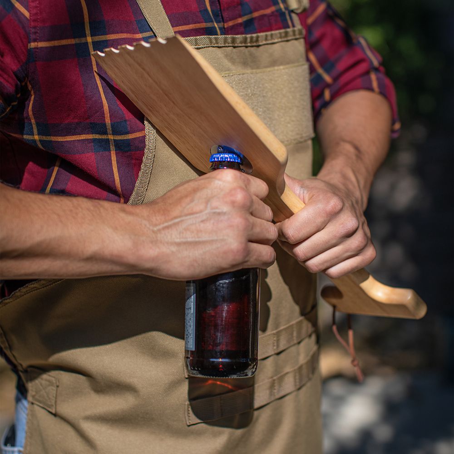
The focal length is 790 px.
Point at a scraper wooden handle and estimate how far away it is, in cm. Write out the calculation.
Location: (365, 288)
Endpoints: (281, 198), (421, 318)
Size in pixels = sqrt((421 - 281)**2 + (318 - 198)**2) = 184 px
Physical size ~ 19.8 cm
Distance = focal length * physical size / size in pixels = 790 * 19.8 / 184 = 85.0 cm
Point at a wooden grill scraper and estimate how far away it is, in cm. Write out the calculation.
Location: (238, 128)
Endpoints: (131, 46), (402, 317)
Size in pixels = sqrt((402 - 131)**2 + (317 - 46)**2) = 383 px
Physical size ~ 34.7 cm
Distance = focal length * physical size / size in pixels = 790 * 34.7 / 383 = 71.6 cm
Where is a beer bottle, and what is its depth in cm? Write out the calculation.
Location: (223, 311)
Endpoints: (221, 376), (228, 147)
Size in pixels = sqrt((228 - 221)**2 + (376 - 147)**2) = 229 px
Physical size ~ 21.1 cm
Distance = focal length * physical size / size in pixels = 790 * 21.1 / 229 = 72.8 cm
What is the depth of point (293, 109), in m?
0.881
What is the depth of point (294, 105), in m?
0.883
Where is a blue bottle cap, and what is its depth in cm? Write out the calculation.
Location: (225, 158)
Endpoints: (209, 157), (240, 158)
Size in pixels = sqrt((240 - 209)**2 + (158 - 157)**2) = 31 px
Physical size ~ 2.8 cm
Distance = focal length * physical size / size in pixels = 790 * 2.8 / 31 = 71.4 cm
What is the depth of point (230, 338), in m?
0.725
